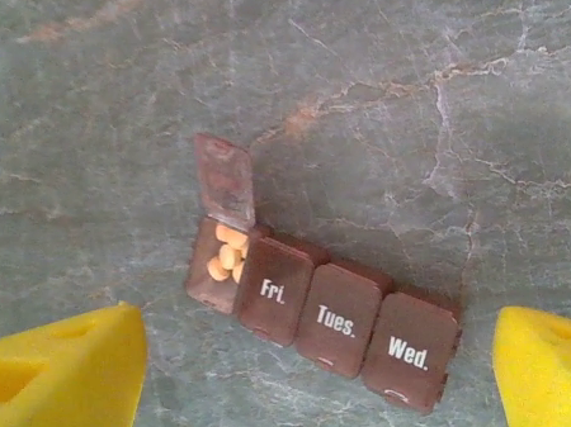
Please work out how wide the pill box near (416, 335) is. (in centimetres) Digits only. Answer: 2.8
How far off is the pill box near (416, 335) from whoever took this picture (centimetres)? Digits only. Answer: 17.7
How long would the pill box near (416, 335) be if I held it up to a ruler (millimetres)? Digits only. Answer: 42
